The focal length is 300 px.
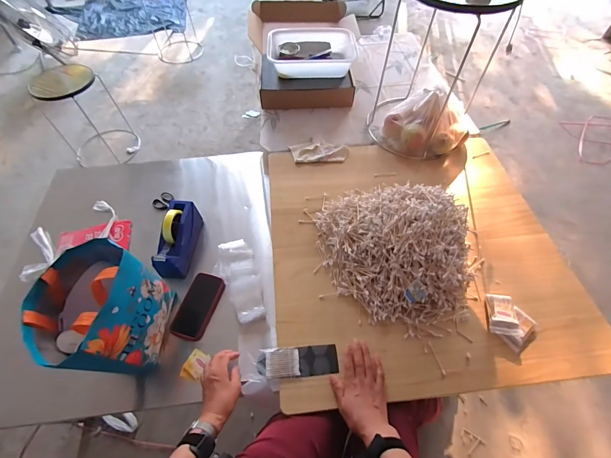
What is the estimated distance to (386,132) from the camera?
3.540 ft

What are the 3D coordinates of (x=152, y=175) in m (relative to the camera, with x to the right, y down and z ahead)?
(-0.525, -0.184, 1.025)

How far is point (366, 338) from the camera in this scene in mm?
696

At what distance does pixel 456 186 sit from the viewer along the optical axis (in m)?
0.971

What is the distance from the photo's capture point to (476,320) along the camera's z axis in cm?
72.0

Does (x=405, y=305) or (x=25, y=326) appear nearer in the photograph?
(x=25, y=326)

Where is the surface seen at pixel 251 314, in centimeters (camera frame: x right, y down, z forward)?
(-13.8, 21.8, 76.4)

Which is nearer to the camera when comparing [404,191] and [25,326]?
[25,326]

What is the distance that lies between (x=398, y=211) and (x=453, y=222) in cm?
13.7

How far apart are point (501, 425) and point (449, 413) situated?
170 mm

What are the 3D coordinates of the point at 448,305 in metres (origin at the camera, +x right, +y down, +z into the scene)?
(0.348, 0.185, 0.729)

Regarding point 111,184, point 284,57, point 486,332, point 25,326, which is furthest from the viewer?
point 284,57

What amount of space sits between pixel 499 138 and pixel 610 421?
1.599 meters

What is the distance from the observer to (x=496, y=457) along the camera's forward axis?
0.997 meters

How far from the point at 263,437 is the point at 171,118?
6.902 feet

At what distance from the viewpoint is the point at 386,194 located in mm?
812

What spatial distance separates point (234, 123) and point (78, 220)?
1.272 meters

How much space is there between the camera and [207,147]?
1.830 m

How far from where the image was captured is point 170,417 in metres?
1.080

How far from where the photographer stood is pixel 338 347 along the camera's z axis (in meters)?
0.681

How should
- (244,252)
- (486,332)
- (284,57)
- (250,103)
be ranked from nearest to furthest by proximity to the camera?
(486,332) < (244,252) < (284,57) < (250,103)

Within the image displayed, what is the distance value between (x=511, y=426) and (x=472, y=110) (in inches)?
77.48

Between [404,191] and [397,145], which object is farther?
[397,145]
